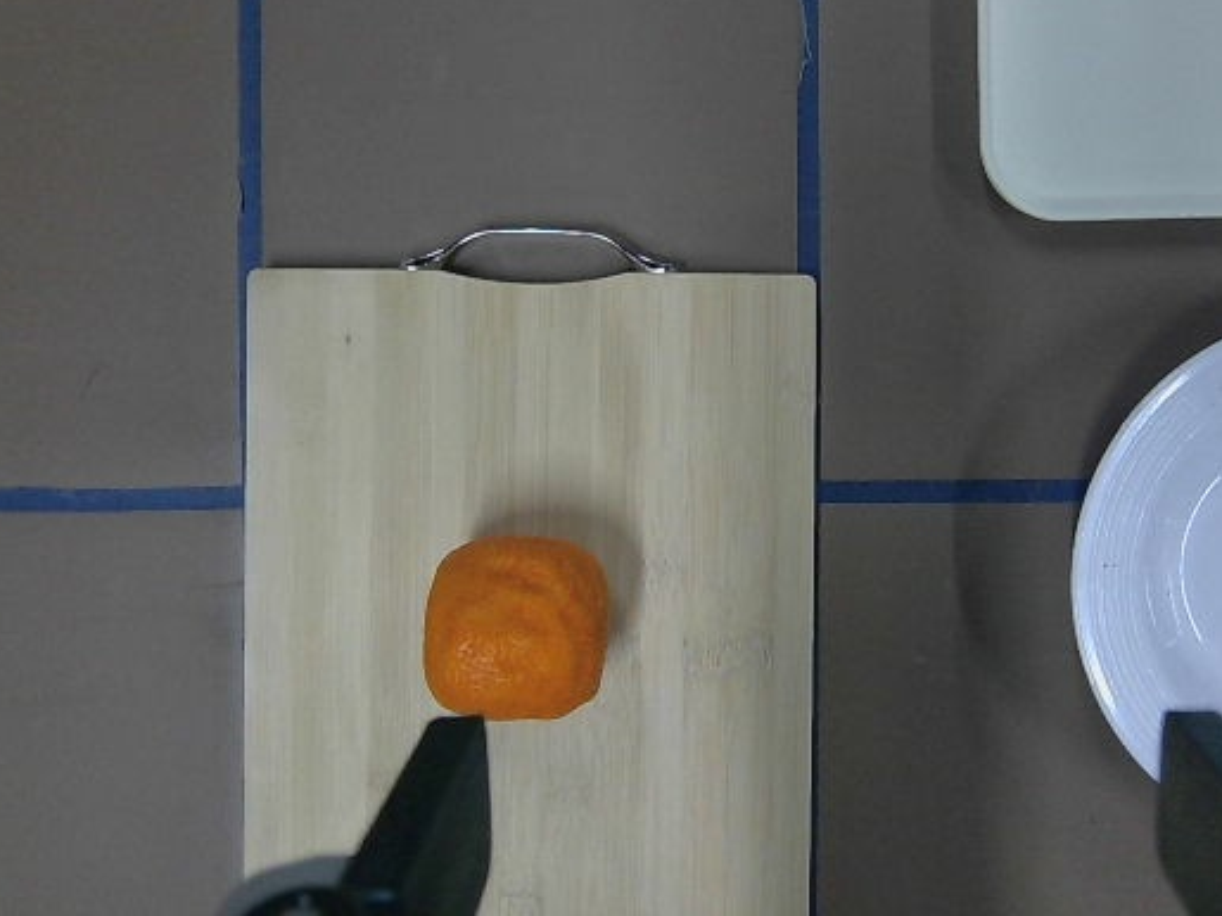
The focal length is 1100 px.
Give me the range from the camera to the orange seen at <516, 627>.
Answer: 403 mm
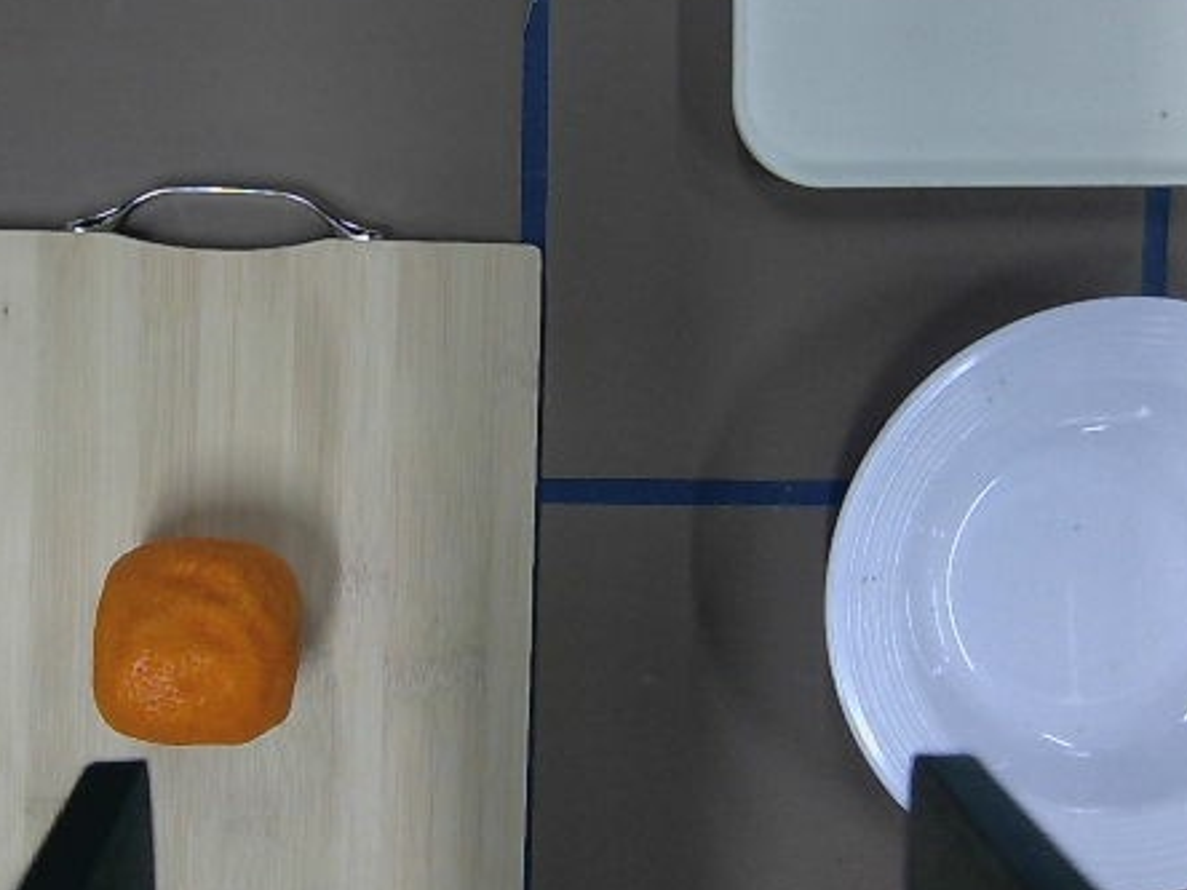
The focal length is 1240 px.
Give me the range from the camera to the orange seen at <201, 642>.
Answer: 401 mm
